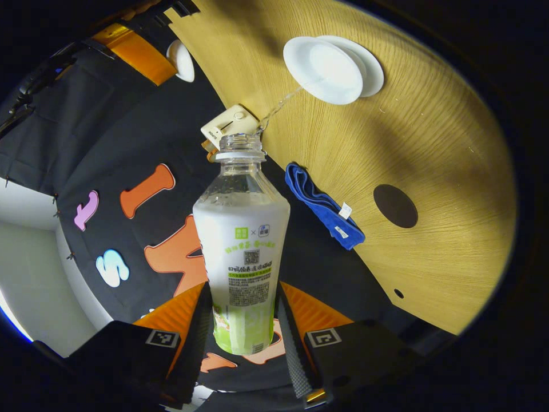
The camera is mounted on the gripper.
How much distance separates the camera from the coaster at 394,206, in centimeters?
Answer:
Estimated at 25 cm.
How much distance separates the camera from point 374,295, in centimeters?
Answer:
Estimated at 54 cm.
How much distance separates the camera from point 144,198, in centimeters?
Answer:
Estimated at 59 cm.
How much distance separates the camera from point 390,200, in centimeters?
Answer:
Estimated at 25 cm.
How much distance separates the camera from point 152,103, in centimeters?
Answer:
Estimated at 45 cm.
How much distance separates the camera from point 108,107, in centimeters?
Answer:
Estimated at 38 cm.
